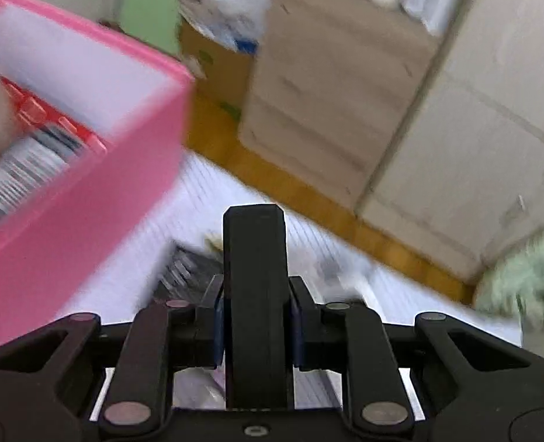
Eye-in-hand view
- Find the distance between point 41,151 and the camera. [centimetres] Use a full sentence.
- In camera coordinates, point 41,151 has a depth of 29.4 centimetres.
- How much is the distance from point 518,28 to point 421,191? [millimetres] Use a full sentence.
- Between point 518,28 and point 421,191, the distance is 529 millimetres.
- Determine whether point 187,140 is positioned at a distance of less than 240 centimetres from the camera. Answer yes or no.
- Yes
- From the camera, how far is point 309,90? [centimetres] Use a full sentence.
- From where the picture was taken, point 309,90 is about 116.7 centimetres away.
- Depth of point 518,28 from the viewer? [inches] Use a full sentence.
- Point 518,28 sits 29.5 inches from the camera.
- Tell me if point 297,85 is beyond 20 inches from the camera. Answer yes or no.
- Yes
